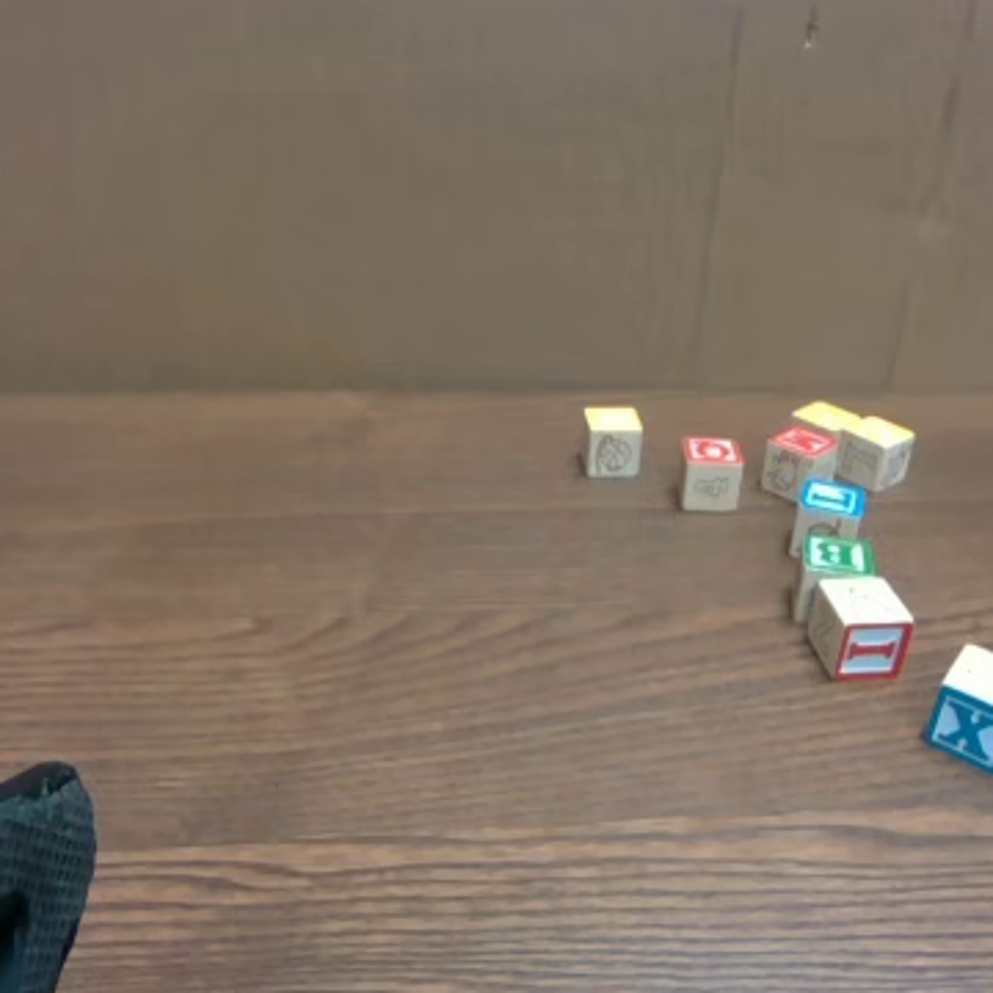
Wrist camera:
### Would the wooden block seen at (x=988, y=693) be cut away before the middle if you cropped the photo bit by bit from its right side?
yes

### If a right-to-left scan line sweeps across the photo, does it pass the gripper after or before the wooden block seen at (x=988, y=693)?
after

### Should the operator aim the camera further left or right to frame the yellow-faced cube seen at (x=878, y=442) in the middle?
right

### Would a small move of the gripper to the camera's left take it farther from the yellow-faced cube seen at (x=878, y=442)?
yes

